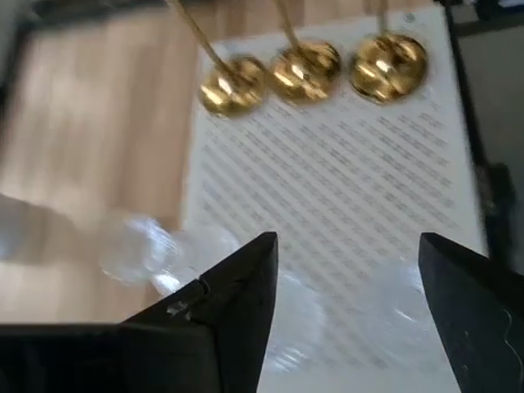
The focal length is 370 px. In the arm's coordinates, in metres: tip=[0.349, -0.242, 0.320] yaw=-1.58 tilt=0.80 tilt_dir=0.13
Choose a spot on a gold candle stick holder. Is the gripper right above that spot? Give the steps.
Gold candle stick holder: at (305, 66)
Going straight down, the gripper lands at: (362, 317)
Offset right in the picture ≈ -0.036 m
Offset up in the picture ≈ 0.202 m
Picture right, in the arm's axes = (cos(yaw), sin(yaw)) = (cos(-1.58), sin(-1.58)) = (-0.009, -1.000)
Picture up, in the arm's axes = (-sin(yaw), cos(yaw)) = (1.000, -0.009)
Move = offset right * picture right + offset up * picture up = -0.036 * (-0.009, -1.000) + 0.202 * (1.000, -0.009) = (0.202, 0.034) m
New position = tip + move = (0.349, -0.242) + (0.202, 0.034) = (0.551, -0.208) m
Length of the move = sqrt(0.202^2 + 0.034^2) = 0.205 m
Lined up (within 0.02 m)? 0.205 >= 0.02, so no
